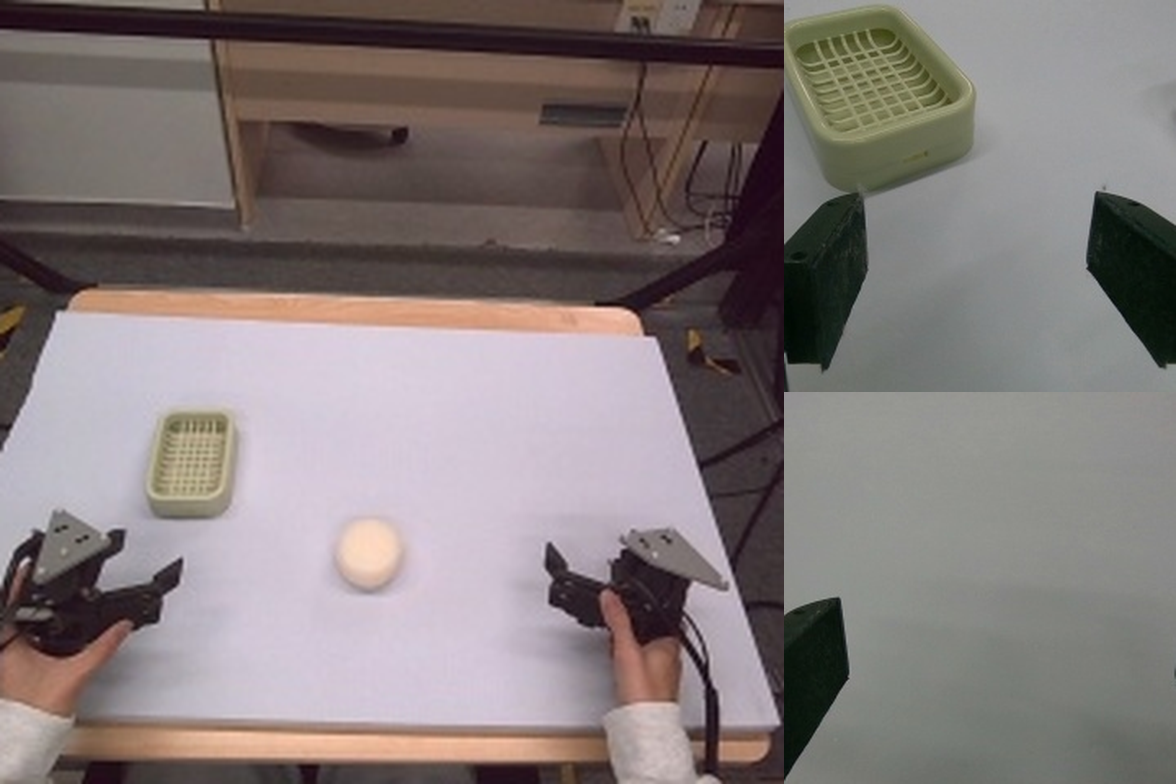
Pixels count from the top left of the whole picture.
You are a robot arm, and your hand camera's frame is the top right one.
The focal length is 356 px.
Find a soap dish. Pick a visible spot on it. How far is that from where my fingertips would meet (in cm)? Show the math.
Where the fingertips would meet: pixel (971, 219), depth ≈ 11.4 cm
Soap dish: pixel (872, 90), depth ≈ 20.2 cm
Forward = object depth - fingertip depth = 20.2 - 11.4 = 8.8 cm
Right of the fingertips ≈ -4.8 cm
Down from the fingertips ≈ -6.8 cm
Straight-line distance = √(forward² + right² + down²) = √(8.8² + (-4.8)² + (-6.8)²) = 12.1 cm
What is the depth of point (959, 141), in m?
0.184
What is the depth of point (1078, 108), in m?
0.226
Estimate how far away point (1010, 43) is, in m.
0.273
